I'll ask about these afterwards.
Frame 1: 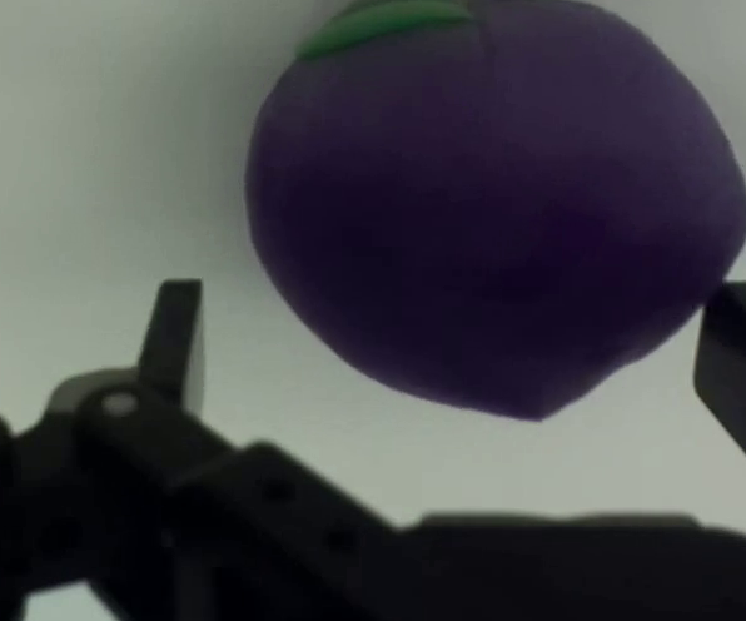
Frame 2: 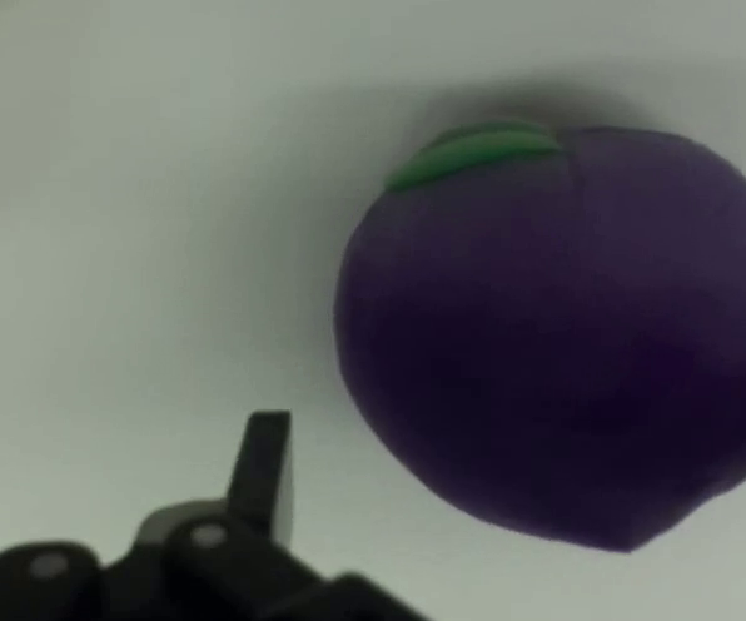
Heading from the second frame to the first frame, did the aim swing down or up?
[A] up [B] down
B
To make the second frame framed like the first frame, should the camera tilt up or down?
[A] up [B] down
B
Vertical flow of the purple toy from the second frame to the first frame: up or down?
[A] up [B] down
A
